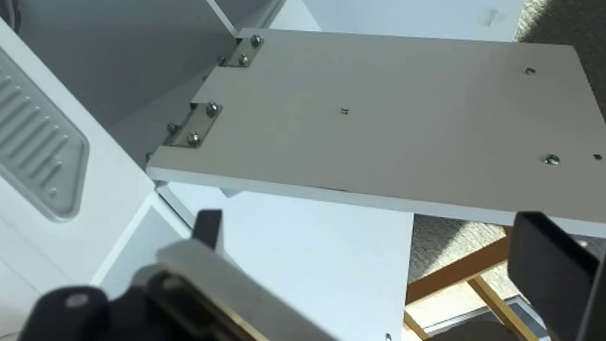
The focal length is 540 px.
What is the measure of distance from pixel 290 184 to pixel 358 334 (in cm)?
18.9

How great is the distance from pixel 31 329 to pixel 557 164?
258 millimetres

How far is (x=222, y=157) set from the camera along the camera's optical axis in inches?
11.42

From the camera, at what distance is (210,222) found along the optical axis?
0.465ft

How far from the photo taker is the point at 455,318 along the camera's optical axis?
176.4 cm

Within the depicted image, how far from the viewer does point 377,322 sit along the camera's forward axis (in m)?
0.44

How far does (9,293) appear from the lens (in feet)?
0.71

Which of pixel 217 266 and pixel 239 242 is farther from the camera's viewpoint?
pixel 239 242

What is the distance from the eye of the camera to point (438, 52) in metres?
0.38

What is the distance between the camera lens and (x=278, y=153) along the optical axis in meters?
0.29

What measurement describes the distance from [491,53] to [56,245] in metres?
0.30

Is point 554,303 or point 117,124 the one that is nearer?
point 554,303

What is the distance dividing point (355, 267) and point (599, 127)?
210 mm

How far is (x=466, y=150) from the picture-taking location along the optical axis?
0.29m

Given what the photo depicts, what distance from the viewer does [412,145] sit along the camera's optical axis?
29.5cm

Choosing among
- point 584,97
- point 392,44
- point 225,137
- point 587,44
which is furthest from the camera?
point 587,44

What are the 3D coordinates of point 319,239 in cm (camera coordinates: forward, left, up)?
(41.2, -1.2, -5.2)

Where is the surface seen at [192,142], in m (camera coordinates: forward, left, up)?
(0.300, 0.063, 0.016)

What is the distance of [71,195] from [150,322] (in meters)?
0.15

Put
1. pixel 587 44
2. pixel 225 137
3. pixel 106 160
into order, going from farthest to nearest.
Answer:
pixel 587 44 → pixel 225 137 → pixel 106 160

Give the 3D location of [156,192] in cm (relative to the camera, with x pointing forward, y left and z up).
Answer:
(28.1, 7.8, -1.2)

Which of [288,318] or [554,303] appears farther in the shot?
[554,303]

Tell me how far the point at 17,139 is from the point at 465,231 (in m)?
1.63
